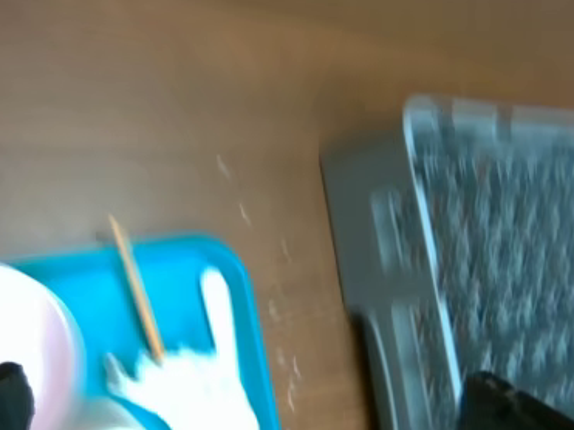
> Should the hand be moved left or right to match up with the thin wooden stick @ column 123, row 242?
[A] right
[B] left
[B]
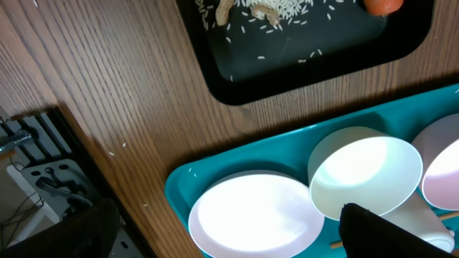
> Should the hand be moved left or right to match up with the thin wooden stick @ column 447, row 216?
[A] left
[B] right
[B]
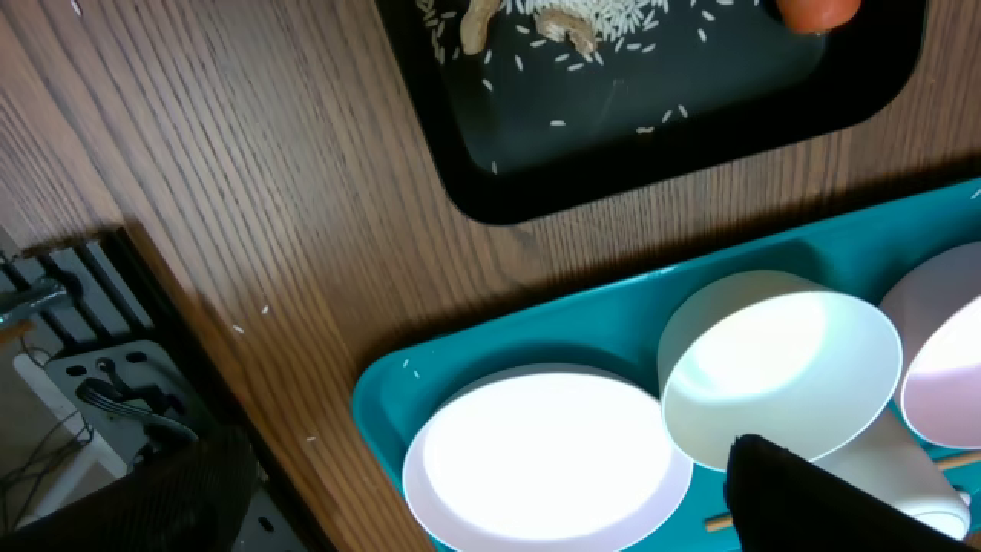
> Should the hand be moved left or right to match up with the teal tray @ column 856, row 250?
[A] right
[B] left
[A]
